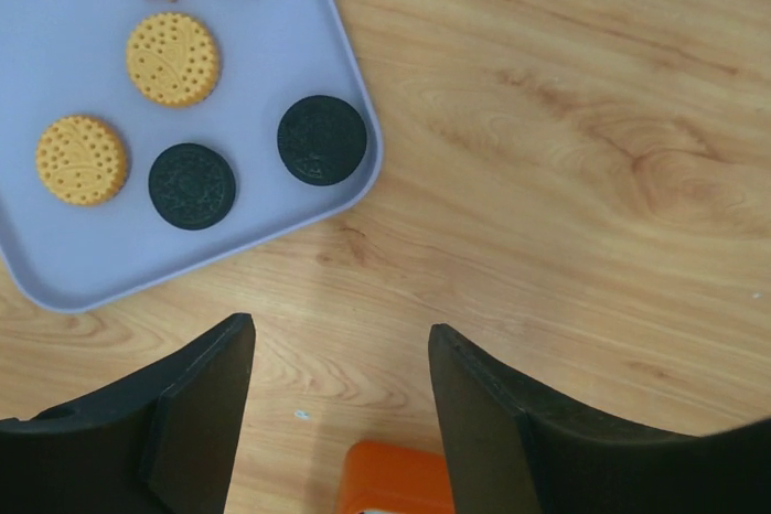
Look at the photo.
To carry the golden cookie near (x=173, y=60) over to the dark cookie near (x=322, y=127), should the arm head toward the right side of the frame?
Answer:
Yes.
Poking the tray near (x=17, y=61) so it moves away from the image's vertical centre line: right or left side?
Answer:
Right.
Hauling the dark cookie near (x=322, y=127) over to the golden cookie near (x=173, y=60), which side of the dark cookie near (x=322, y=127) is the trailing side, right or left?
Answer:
Right.
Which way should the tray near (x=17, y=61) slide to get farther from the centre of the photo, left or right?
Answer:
Left.
